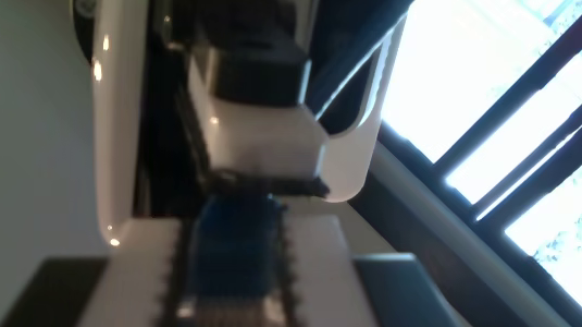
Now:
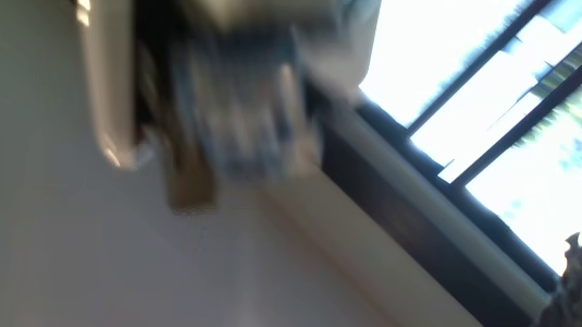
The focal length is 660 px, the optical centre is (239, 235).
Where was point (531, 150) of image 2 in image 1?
[570, 195]
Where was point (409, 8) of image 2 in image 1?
[446, 50]
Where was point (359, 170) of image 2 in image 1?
[392, 210]
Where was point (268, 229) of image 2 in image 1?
hidden
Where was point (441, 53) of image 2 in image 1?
[477, 96]
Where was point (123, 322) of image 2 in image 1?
out of view
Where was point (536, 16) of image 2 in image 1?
[576, 60]
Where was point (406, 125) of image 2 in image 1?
[441, 166]
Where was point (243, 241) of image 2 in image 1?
hidden
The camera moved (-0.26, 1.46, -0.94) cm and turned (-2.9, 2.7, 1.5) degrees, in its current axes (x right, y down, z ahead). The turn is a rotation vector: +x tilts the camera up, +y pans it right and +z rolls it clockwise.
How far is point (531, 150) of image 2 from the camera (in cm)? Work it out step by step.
In image 1: (570, 195)
Lens distortion: small
Corrected for the turn = (570, 195) rotated by (2.9, -2.7, -1.5) degrees = (532, 154)
Shift in y = 154 − 150 = 4 px, too small to triangulate
Depth ≈ 286.1 cm
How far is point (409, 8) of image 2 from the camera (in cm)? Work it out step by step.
In image 1: (446, 50)
Lens distortion: small
Corrected for the turn = (446, 50) rotated by (2.9, -2.7, -1.5) degrees = (410, 11)
Shift in y = 11 − 8 = 3 px, too small to triangulate
Depth ≈ 287.6 cm
